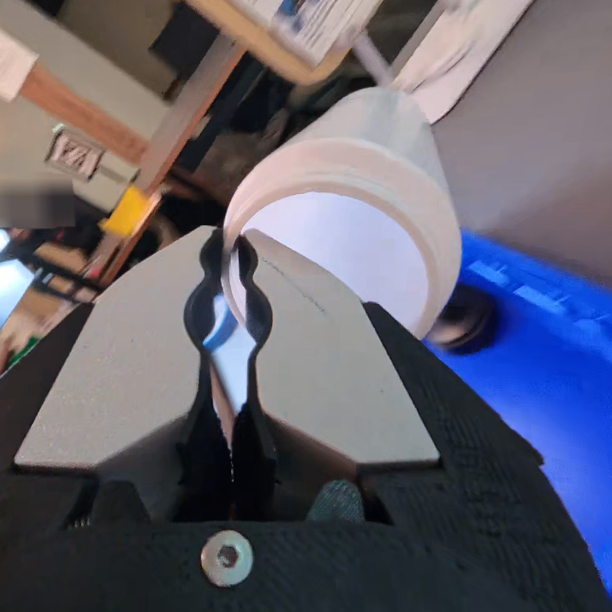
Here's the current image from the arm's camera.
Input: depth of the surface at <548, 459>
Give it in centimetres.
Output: approximately 33.7 centimetres
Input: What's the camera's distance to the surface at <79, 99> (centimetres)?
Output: approximately 222.9 centimetres
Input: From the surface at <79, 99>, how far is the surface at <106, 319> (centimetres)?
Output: approximately 278.8 centimetres
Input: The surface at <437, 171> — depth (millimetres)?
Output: approximately 133 millimetres
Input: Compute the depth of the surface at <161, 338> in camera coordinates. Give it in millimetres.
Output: approximately 82 millimetres
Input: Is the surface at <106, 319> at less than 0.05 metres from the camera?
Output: no
